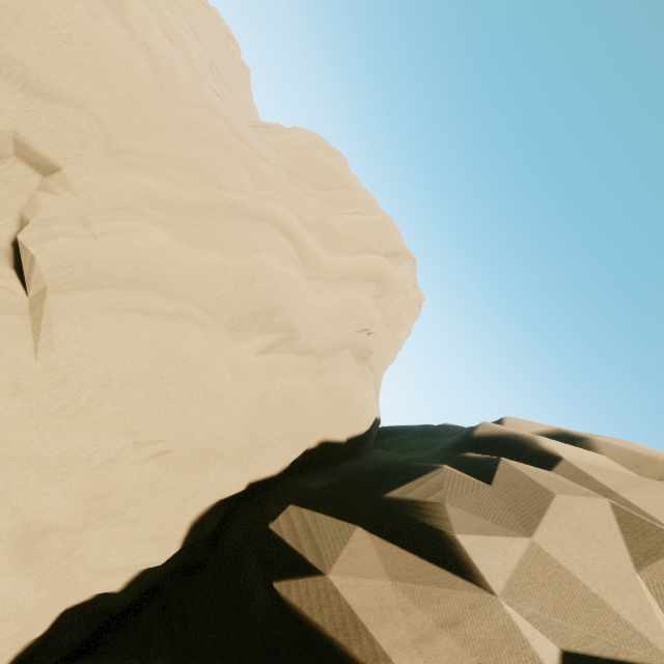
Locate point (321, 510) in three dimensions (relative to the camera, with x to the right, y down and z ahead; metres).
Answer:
(-0.16, 2.69, 4.98)

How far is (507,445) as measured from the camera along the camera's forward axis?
19.6ft

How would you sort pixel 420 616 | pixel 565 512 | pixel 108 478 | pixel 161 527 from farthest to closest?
1. pixel 161 527
2. pixel 108 478
3. pixel 565 512
4. pixel 420 616

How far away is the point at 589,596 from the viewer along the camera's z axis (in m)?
3.19

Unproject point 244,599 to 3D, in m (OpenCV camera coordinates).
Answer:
(-1.30, 3.98, 4.94)

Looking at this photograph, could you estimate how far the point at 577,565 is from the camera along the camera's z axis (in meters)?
3.41

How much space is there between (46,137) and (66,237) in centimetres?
191

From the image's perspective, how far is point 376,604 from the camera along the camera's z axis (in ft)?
11.6

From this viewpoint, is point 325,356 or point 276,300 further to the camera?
point 325,356

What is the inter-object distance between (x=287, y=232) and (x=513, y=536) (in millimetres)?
6484

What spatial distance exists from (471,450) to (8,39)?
10.2 meters

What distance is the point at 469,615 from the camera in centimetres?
330

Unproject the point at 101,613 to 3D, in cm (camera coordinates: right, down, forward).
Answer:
(-440, 537, 633)

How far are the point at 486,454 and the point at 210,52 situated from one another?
18047mm

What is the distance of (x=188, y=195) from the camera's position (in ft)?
21.0

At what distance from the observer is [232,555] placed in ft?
18.4

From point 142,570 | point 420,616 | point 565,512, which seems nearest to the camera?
point 420,616

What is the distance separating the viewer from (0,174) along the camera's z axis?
5762 mm

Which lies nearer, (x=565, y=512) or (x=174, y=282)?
(x=565, y=512)

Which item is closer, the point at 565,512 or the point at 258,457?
the point at 565,512

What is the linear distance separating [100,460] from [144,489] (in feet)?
2.85

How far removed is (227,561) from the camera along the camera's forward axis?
5.63m

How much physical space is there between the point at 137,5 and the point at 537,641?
11.6m
